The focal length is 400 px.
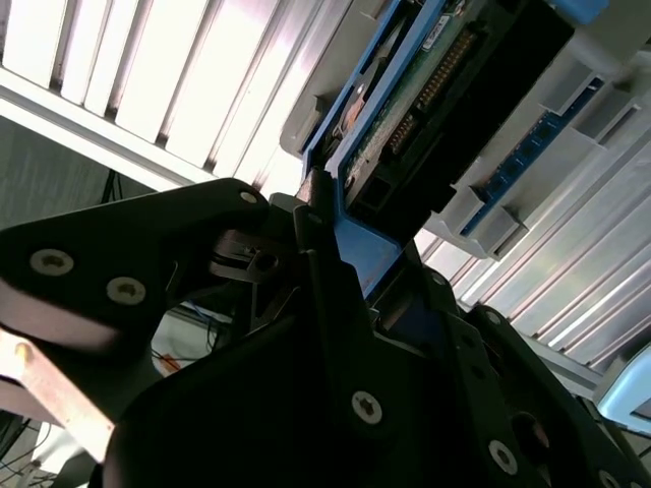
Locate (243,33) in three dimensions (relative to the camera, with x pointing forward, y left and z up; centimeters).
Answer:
(26.8, 5.4, 14.0)

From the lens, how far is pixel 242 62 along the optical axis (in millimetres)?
278

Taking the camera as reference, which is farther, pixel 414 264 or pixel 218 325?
pixel 218 325

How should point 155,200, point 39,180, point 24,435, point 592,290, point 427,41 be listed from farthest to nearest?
point 24,435 > point 39,180 > point 592,290 > point 427,41 > point 155,200

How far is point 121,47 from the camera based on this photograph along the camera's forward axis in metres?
0.274

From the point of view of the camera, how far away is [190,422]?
57 mm

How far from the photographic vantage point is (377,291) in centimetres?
13.7

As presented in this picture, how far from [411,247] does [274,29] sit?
0.201 metres

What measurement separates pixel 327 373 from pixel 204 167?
0.932 feet

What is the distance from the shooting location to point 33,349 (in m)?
0.064

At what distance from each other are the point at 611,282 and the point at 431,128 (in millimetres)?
359

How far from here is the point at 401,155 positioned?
118mm

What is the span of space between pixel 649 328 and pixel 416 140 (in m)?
0.430

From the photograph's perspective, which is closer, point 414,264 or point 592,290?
point 414,264

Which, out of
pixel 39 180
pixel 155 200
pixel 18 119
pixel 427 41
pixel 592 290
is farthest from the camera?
pixel 39 180

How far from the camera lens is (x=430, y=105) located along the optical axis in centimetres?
11.1

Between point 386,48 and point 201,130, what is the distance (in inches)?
6.45

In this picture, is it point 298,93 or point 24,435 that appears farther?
point 24,435

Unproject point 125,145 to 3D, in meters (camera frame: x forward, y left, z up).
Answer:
(0.310, 0.154, 0.074)

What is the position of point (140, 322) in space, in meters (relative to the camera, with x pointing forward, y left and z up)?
(0.065, 0.030, -0.013)

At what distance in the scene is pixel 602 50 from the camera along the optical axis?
142 millimetres

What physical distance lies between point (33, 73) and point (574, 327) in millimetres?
517

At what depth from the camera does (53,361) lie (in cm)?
6.3
